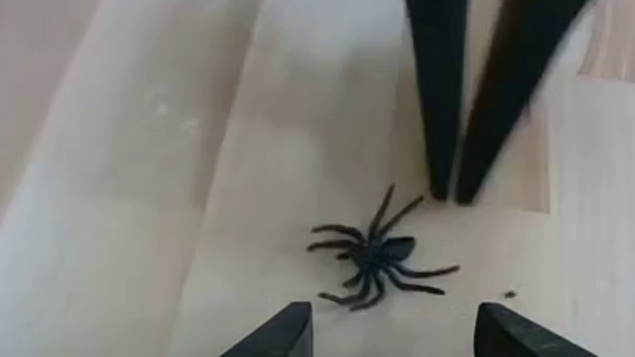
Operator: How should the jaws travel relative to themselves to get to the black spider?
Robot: 0.6 cm to the left, then 0.9 cm up, then 2.4 cm forward
